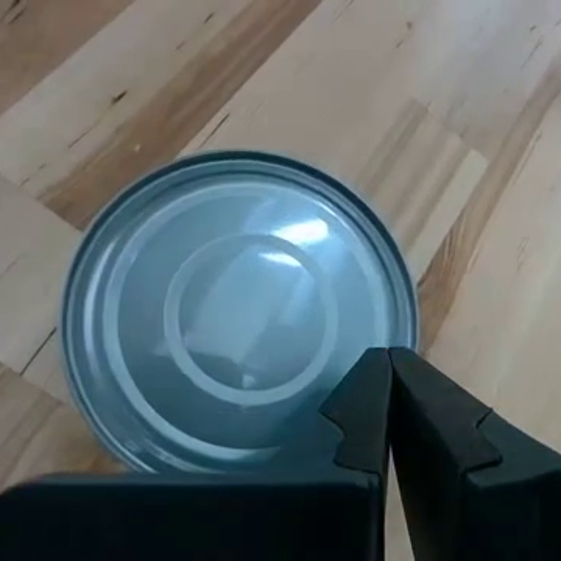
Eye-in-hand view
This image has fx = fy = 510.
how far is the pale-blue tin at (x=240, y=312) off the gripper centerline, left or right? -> Best guess: 0.035 meters left.
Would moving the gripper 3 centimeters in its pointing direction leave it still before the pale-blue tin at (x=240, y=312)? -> no
